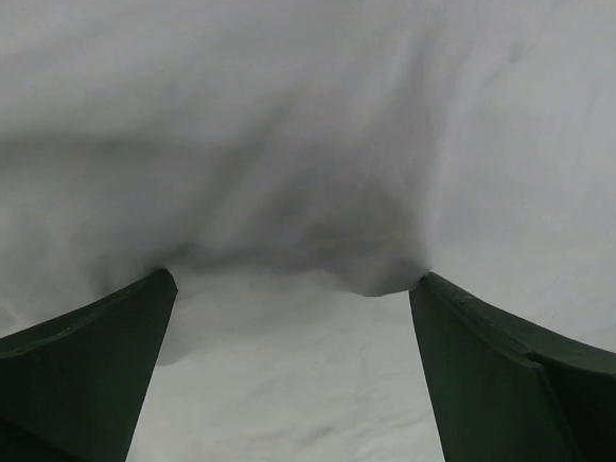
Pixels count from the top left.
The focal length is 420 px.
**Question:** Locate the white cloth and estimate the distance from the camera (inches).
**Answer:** [285, 129], 5.0 inches

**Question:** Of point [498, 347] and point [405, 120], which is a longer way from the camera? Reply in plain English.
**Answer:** Looks like point [405, 120].

